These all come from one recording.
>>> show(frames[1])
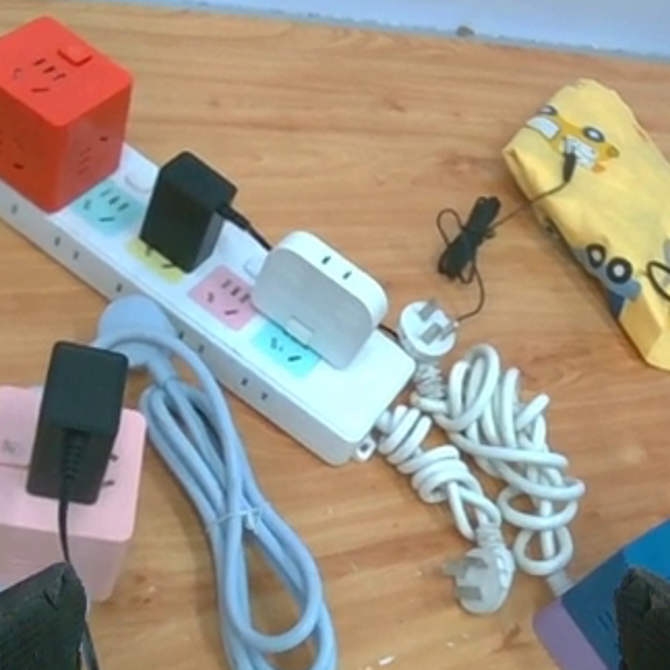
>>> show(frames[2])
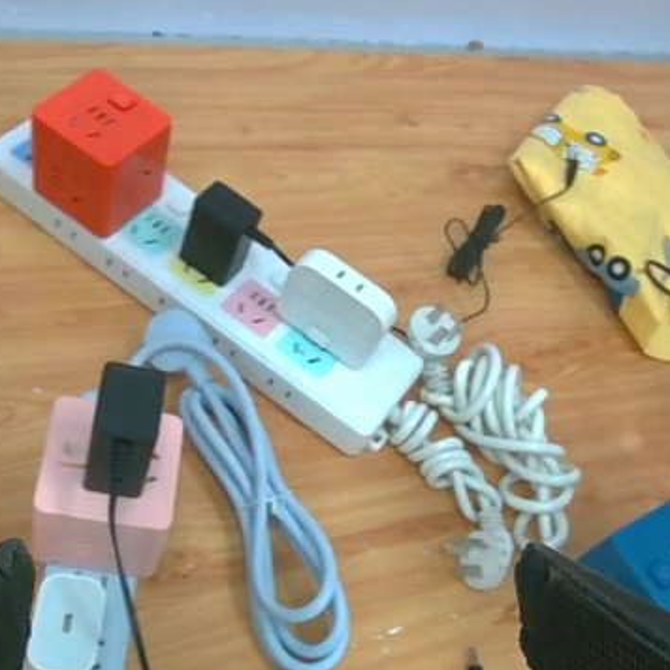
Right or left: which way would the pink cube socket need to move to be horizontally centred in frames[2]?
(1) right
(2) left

(1)

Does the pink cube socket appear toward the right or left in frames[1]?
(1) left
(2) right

(1)

